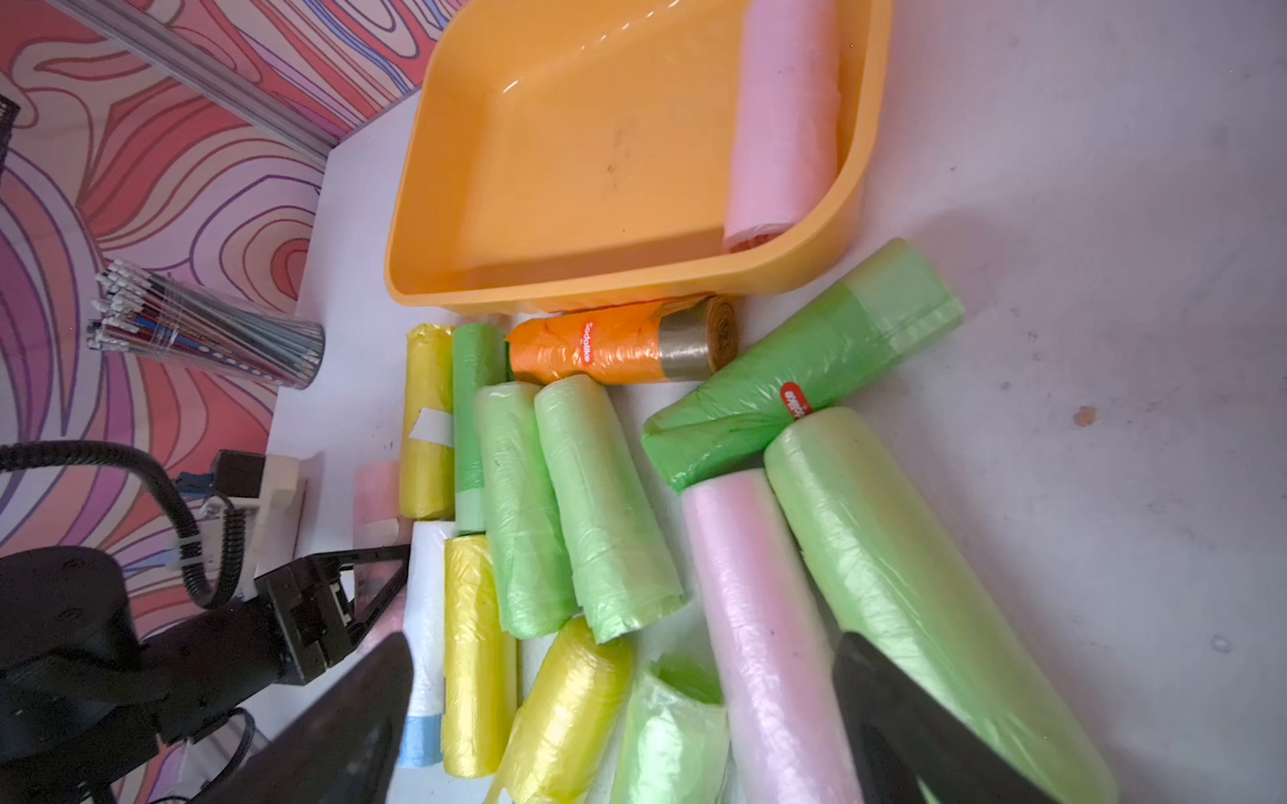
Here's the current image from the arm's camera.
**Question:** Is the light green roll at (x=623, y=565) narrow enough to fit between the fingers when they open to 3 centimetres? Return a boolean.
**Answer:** false

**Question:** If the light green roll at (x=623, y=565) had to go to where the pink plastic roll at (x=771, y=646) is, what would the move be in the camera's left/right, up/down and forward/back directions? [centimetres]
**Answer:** 6.1 centimetres right, 1.6 centimetres down, 4.5 centimetres back

